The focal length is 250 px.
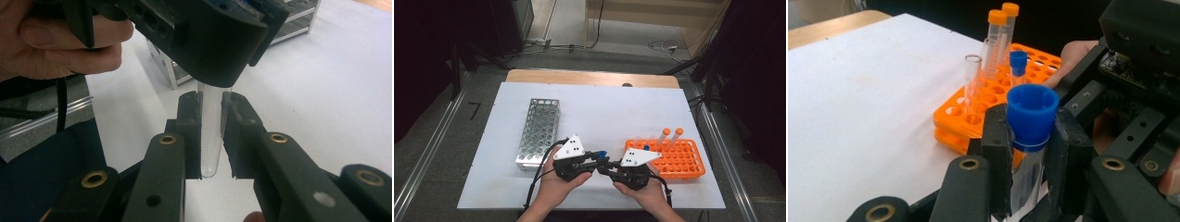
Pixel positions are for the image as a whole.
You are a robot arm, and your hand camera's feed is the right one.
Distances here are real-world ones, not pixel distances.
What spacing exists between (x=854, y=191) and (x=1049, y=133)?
21.6 cm

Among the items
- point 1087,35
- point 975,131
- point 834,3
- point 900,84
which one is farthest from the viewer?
point 834,3

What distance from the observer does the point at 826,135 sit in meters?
0.285

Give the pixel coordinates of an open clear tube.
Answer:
(972,78)

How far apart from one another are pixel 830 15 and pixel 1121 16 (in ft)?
6.800

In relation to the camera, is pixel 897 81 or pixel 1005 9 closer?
pixel 1005 9

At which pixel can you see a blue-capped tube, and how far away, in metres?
(1018, 61), 0.220 metres

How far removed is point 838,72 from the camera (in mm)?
379

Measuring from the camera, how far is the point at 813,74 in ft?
1.209

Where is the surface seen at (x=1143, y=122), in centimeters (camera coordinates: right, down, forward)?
(7.7, 0.6, 11.6)

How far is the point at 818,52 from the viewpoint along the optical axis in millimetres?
412

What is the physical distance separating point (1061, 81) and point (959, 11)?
120.9 cm

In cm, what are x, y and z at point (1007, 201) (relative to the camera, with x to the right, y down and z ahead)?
(0.8, 3.0, 8.2)

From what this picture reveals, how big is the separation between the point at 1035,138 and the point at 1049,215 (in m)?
0.039

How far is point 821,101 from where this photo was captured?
32.6 cm

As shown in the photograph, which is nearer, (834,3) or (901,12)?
(901,12)

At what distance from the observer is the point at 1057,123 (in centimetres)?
8.9

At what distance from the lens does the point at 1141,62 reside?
0.403 feet

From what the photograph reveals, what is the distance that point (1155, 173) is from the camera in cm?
9.9
